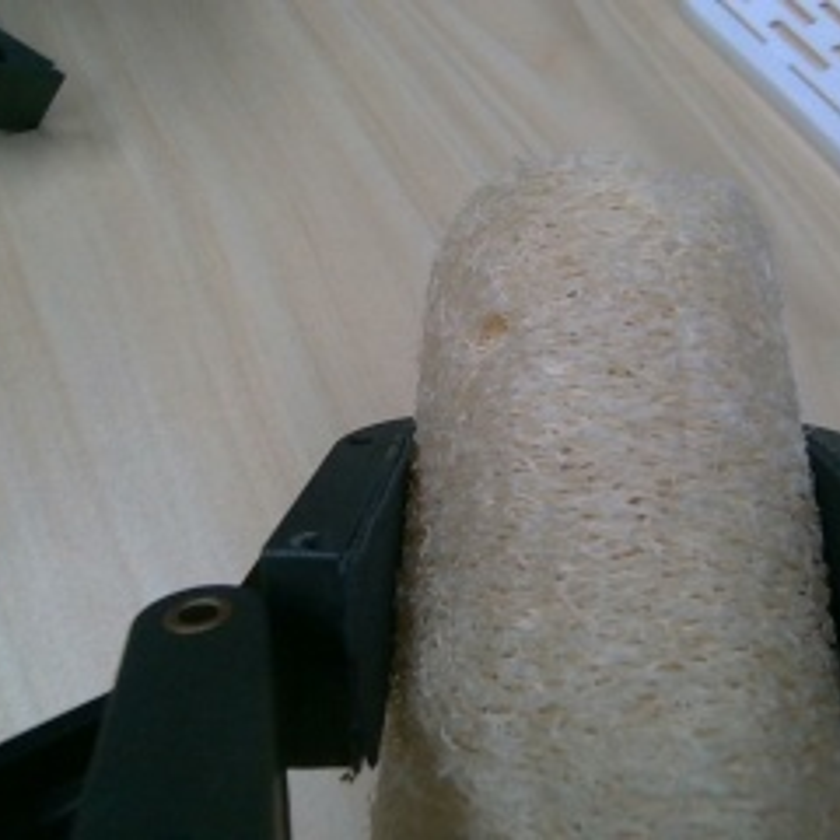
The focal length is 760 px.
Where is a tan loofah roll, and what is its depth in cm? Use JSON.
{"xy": [614, 708], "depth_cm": 6.7}
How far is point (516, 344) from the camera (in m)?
0.084
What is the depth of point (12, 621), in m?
0.131
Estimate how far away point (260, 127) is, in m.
0.186
